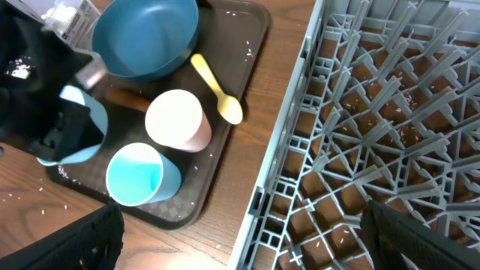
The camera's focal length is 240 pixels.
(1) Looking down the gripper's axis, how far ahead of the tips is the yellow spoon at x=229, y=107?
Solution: The yellow spoon at x=229, y=107: 283mm.
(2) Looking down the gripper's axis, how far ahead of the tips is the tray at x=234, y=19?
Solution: The tray at x=234, y=19: 424mm.
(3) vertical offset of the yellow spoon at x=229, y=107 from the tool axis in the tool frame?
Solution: It's 47mm down in the gripper's frame.
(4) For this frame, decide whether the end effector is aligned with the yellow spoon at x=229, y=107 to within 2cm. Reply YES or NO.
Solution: NO
